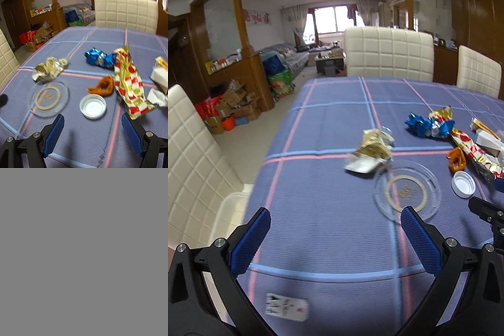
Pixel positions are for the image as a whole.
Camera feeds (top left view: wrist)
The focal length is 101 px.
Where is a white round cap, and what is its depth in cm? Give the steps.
Location: (92, 106)
Edges: (82, 113), (104, 99)
Size in the image = sqrt((104 - 82)^2 + (113 - 99)^2) = 26 px
Physical size: about 4.2 cm
Depth = focal length * physical size / size in the image = 101 * 4.2 / 26 = 16.3 cm
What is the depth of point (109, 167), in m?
0.10
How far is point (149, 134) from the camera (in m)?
0.07
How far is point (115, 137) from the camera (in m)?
0.13
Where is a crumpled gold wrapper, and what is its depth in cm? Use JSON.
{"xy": [48, 71], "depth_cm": 20.3}
